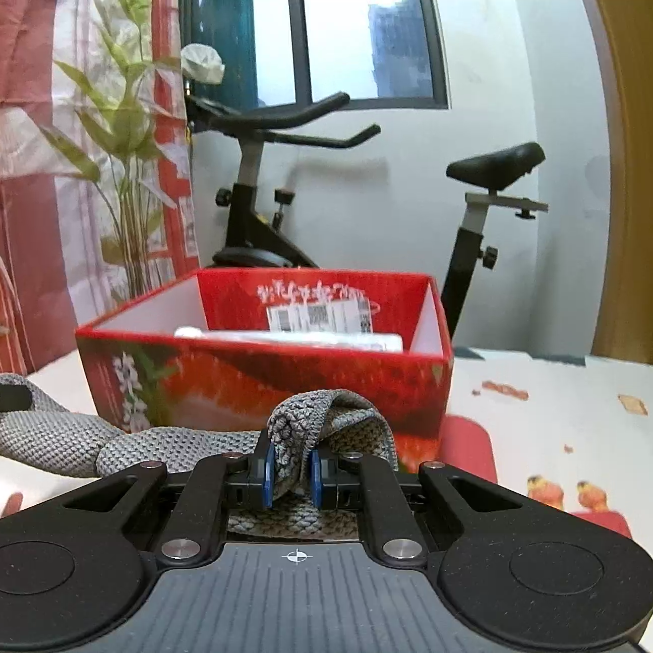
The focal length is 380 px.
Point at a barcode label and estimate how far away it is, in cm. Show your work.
Location: (339, 317)
Opposite edges: (267, 315), (370, 315)
Span in pixels = 370 − 267 = 103 px
True span ≈ 12.9 cm
Distance from the camera = focal length × true span ÷ span in pixels = 380 × 12.9 ÷ 103 = 47.6 cm
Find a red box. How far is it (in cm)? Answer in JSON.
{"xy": [149, 376], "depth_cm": 28.3}
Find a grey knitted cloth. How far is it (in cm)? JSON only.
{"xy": [48, 437], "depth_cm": 17.6}
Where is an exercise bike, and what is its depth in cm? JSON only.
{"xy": [255, 242], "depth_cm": 97.2}
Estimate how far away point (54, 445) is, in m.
0.174
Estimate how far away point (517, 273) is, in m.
1.004
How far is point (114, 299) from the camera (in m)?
0.671
